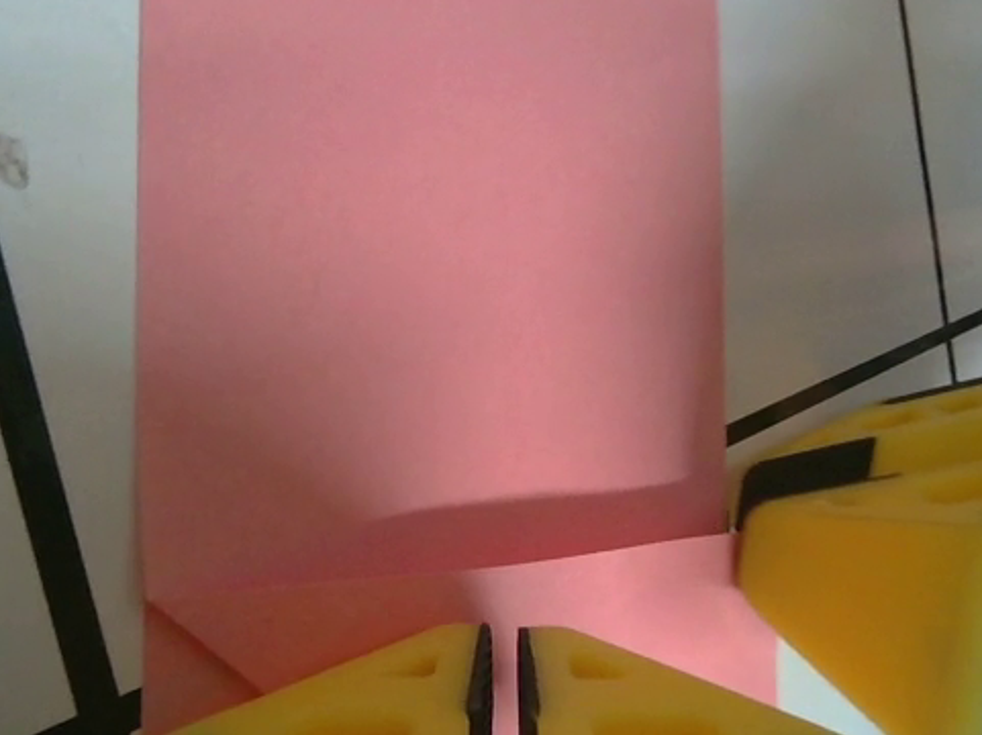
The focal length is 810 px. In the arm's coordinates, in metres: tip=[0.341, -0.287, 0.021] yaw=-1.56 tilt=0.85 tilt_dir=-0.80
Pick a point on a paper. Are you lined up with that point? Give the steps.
Paper: at (419, 241)
Spot straight below the gripper: (437, 638)
Gap right in the picture: about -0.004 m
Gap up in the picture: about 0.051 m
Picture right, in the arm's axes = (cos(yaw), sin(yaw)) = (cos(-1.56), sin(-1.56)) = (0.011, -1.000)
Picture up, in the arm's axes = (-sin(yaw), cos(yaw)) = (1.000, 0.011)
Move = gap right * picture right + gap up * picture up = -0.004 * (0.011, -1.000) + 0.051 * (1.000, 0.011) = (0.051, 0.005) m
Target = tip + move = (0.341, -0.287) + (0.051, 0.005) = (0.392, -0.282) m
Distance to move = sqrt(0.051^2 + 0.005^2) = 0.051 m
Lined up (within 0.02 m)? 0.051 >= 0.02, so no
